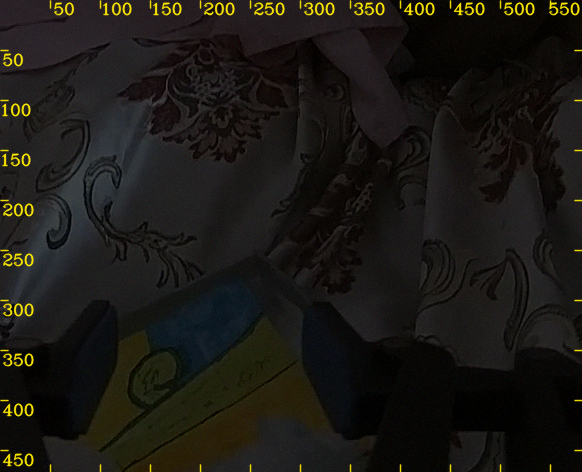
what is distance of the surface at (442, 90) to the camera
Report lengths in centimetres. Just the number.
51.7
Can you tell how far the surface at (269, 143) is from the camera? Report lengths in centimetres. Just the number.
46.0
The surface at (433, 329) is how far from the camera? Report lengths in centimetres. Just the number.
31.4
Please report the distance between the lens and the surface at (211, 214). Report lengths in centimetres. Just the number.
42.7
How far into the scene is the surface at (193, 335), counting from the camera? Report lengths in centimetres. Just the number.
37.0
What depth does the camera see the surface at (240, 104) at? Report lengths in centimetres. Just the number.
47.6
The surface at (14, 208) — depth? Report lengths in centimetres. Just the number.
41.8
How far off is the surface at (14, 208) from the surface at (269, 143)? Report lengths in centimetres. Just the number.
18.7
